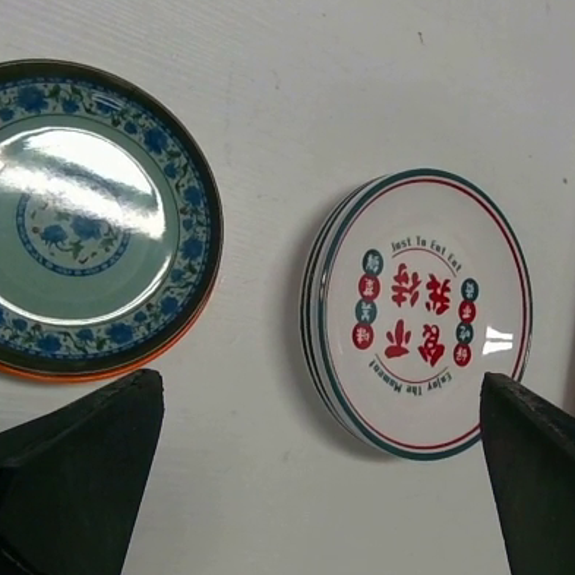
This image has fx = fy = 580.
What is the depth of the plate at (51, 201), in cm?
27.6
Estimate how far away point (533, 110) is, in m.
0.514
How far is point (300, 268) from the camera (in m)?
0.382
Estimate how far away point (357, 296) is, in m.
0.377
